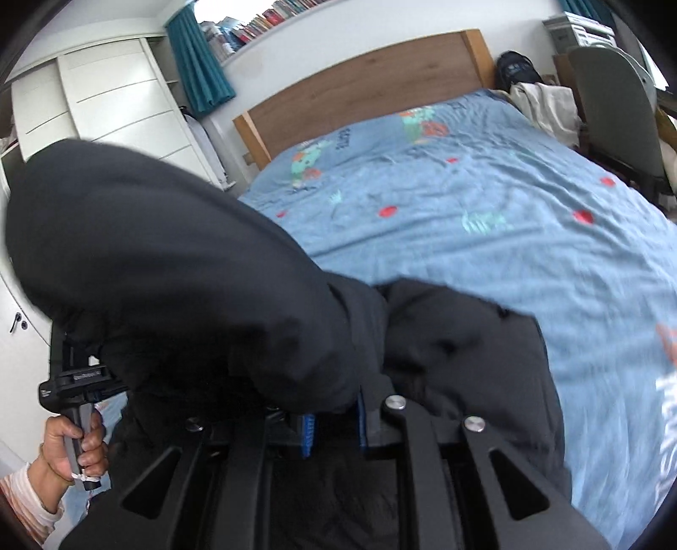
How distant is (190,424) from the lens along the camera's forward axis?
0.07 meters

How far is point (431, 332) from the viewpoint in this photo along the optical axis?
0.557ft

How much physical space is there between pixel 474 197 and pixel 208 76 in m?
1.75

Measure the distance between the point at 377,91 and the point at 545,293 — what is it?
4.468ft

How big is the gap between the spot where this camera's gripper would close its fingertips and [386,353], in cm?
5.3

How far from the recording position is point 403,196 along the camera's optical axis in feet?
1.73

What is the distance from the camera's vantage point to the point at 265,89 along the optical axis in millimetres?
1235

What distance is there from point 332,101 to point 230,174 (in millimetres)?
962

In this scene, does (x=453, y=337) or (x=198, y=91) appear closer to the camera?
(x=453, y=337)

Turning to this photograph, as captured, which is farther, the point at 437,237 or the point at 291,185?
the point at 291,185

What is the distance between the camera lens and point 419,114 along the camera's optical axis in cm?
90.3

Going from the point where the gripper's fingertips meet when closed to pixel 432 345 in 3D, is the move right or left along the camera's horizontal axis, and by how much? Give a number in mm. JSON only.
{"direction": "right", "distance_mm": 65}

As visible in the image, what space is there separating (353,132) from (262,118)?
26.52 inches

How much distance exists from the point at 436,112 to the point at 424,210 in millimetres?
769

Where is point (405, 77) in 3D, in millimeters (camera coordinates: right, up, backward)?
(370, 1079, -1001)

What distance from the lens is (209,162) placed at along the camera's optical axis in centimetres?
151.9

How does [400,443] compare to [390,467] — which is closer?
[400,443]

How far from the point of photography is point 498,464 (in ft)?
0.16

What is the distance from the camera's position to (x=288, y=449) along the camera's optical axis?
0.227 feet

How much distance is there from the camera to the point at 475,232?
34.2 cm

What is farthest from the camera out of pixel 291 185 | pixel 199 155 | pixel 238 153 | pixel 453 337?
pixel 238 153

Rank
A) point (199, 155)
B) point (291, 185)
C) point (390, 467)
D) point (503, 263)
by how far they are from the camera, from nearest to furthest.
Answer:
point (390, 467), point (503, 263), point (291, 185), point (199, 155)

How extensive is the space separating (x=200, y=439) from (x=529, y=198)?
20.17 inches

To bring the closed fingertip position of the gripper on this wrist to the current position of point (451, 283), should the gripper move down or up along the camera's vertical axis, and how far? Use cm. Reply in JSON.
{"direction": "up", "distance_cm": 3.8}

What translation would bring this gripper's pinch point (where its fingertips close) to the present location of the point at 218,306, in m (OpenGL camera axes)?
(-0.029, 0.031, 0.071)

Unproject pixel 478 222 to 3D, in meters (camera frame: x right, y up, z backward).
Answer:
(0.227, 0.098, -0.357)

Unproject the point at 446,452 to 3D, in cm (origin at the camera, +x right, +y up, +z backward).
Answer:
(3.5, -5.2, -6.3)
